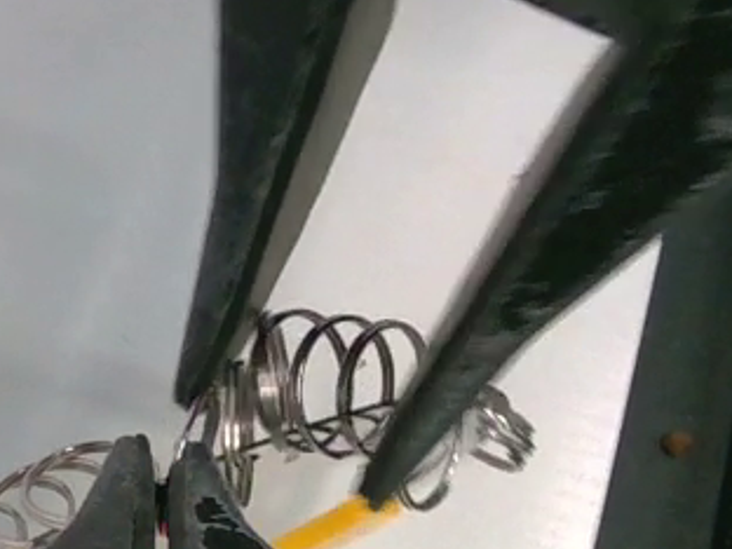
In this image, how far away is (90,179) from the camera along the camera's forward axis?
0.949ft

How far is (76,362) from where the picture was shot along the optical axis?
10.40 inches

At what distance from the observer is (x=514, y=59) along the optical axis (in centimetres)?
32.8

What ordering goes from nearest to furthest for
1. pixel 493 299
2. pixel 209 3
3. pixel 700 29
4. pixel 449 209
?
1. pixel 700 29
2. pixel 493 299
3. pixel 449 209
4. pixel 209 3

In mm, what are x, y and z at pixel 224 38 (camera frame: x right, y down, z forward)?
(-17, -28, 120)

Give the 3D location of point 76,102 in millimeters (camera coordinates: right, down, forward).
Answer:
(-88, -52, 300)

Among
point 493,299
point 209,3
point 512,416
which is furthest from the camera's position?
point 209,3

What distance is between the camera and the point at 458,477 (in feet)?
0.88

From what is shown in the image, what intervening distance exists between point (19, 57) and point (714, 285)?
0.22 meters

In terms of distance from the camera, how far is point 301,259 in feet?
0.94

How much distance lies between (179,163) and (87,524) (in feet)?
0.67

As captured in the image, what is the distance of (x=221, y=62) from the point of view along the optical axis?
12.1 cm

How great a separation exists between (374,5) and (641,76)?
0.04 m

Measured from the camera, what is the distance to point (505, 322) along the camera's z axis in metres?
0.13

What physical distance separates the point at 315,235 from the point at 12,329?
0.09 m

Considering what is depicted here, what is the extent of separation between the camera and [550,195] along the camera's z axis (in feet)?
0.39

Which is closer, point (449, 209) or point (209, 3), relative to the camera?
point (449, 209)

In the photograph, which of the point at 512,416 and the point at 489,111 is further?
the point at 489,111

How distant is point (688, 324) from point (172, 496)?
8.50 inches

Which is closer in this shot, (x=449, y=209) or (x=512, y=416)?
(x=512, y=416)

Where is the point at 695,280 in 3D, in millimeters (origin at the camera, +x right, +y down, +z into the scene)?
(91, 2, 310)

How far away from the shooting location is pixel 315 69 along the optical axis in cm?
11.8
